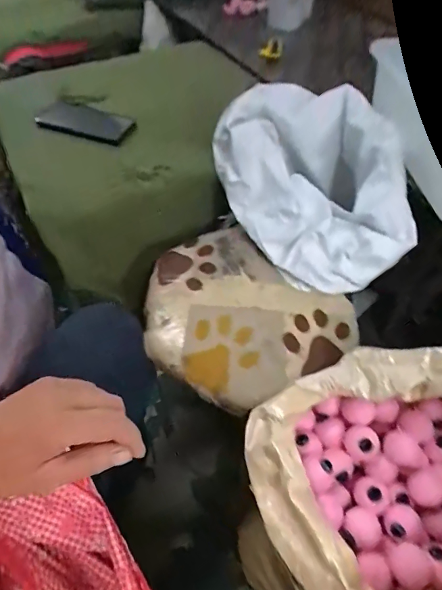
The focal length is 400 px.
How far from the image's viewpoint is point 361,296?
1.026m

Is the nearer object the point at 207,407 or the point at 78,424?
the point at 78,424

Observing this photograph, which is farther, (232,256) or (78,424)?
(232,256)

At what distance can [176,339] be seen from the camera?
22.08 inches

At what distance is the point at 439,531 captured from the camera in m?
0.471

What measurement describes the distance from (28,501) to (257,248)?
17.34 inches

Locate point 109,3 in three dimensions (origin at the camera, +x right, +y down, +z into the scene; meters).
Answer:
(-0.308, -0.808, 1.119)

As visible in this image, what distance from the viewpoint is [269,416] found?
19.12 inches

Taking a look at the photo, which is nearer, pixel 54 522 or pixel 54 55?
pixel 54 522

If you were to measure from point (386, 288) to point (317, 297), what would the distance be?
0.497 m

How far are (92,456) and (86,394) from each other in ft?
0.150

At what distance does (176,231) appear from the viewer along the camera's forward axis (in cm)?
74.5

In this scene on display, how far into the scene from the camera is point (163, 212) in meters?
0.709

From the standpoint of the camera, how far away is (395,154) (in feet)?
1.917

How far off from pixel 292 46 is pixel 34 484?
94.9cm

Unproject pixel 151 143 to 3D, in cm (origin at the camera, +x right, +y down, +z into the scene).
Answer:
(-15.4, -33.1, 88.7)

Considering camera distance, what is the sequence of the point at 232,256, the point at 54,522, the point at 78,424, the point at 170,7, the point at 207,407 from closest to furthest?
the point at 78,424 < the point at 54,522 < the point at 232,256 < the point at 207,407 < the point at 170,7

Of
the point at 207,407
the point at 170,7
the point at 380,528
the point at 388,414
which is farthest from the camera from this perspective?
the point at 170,7

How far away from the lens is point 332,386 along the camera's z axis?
20.06 inches

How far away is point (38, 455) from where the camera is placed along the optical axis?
27.8 cm

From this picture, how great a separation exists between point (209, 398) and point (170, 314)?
0.431 feet

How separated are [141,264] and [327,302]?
1.203 ft

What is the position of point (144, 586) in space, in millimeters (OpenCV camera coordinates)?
(-68, 262, 363)
